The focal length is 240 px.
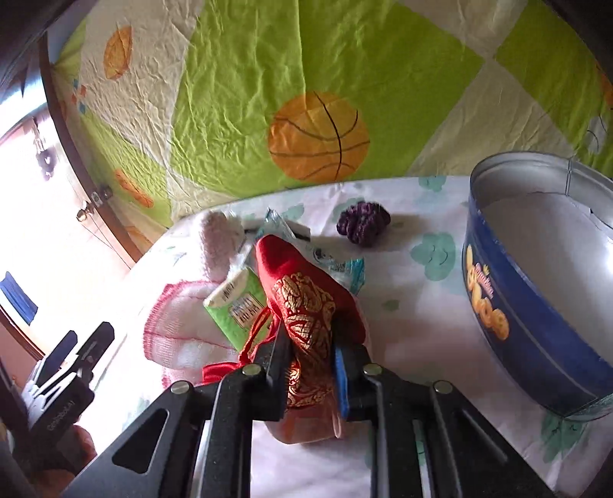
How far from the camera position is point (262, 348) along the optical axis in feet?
0.31

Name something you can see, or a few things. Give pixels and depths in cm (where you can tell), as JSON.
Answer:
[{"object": "round blue tin", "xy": [536, 307]}, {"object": "purple scrunchie", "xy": [363, 223], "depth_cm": 22.3}, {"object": "red pouch", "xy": [303, 299], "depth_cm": 10.5}, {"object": "green tissue pack", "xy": [241, 307], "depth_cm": 16.6}]

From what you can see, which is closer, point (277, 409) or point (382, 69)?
point (277, 409)

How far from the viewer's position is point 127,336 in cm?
26.7

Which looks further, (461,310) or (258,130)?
(258,130)

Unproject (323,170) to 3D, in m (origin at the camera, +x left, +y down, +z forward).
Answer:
(-0.022, -0.143, 0.341)

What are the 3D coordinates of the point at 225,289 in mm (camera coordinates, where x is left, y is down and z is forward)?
(66, 20, 176)

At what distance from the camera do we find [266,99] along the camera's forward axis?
0.829 feet

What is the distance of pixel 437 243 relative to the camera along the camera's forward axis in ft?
0.68

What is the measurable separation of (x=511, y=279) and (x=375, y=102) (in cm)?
24.9

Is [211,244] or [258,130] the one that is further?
[258,130]

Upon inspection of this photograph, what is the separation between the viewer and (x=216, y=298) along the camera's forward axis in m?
0.17

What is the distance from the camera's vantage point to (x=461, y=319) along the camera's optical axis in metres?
0.14

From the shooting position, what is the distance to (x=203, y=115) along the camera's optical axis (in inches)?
11.45

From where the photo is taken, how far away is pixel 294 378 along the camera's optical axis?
101 mm

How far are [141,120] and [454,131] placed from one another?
0.55 meters

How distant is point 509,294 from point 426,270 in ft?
0.33

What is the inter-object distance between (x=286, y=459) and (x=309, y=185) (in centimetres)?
36.7
